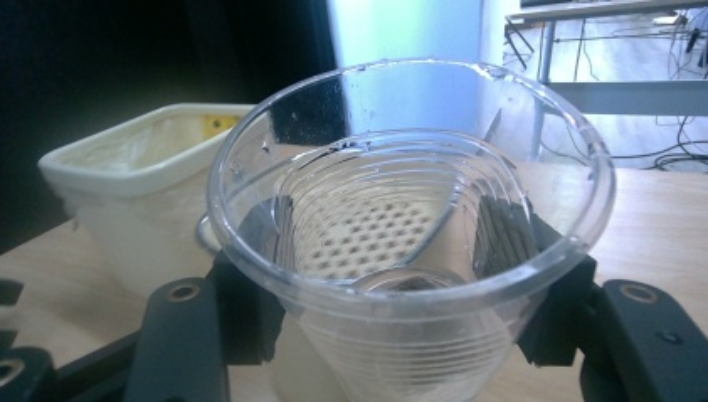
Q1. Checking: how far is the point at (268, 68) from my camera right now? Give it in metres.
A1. 1.619 metres.

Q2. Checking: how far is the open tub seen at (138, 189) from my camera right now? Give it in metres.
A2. 0.259 metres.

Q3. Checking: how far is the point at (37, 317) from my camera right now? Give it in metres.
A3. 0.359 metres.

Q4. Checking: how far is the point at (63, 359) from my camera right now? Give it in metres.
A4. 0.308 metres.

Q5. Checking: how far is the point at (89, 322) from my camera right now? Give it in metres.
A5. 0.343 metres.

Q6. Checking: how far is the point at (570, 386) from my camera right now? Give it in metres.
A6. 0.232 metres.

